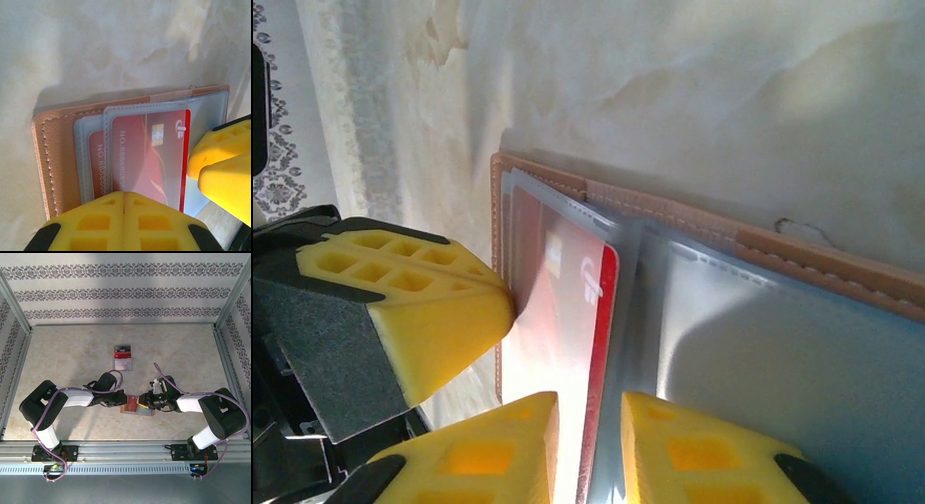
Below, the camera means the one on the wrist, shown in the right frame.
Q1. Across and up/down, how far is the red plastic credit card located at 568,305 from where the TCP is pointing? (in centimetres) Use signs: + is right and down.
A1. (-0.6, -1.0)

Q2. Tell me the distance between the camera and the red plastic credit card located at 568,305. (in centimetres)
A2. 11.6

